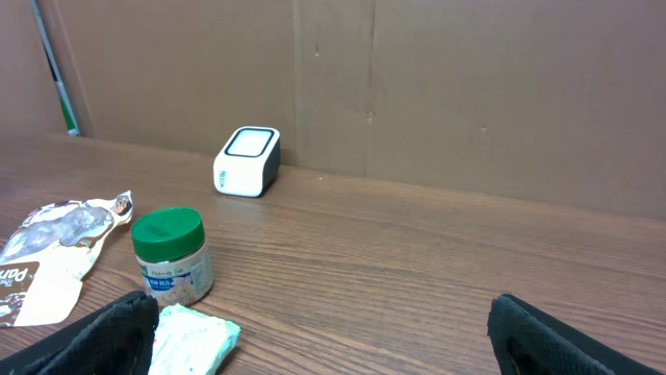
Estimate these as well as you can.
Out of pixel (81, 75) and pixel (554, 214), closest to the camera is pixel (554, 214).
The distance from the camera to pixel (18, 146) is 82.5cm.
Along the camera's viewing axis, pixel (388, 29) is 54.4cm out.
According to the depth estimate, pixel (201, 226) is 33.9cm from the camera.
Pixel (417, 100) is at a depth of 57.2cm.
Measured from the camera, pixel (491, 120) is 54.3cm away.
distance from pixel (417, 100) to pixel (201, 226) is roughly 40.7cm
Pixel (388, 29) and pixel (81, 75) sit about 81.4cm from each other.
